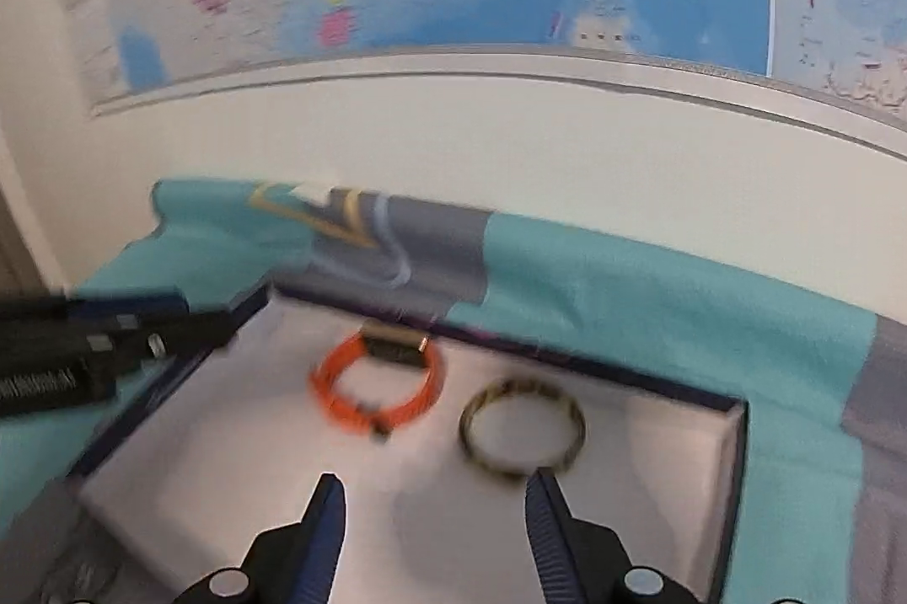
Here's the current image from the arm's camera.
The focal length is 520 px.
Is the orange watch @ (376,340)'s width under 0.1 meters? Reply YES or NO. YES.
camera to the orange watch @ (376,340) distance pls 0.286 meters.
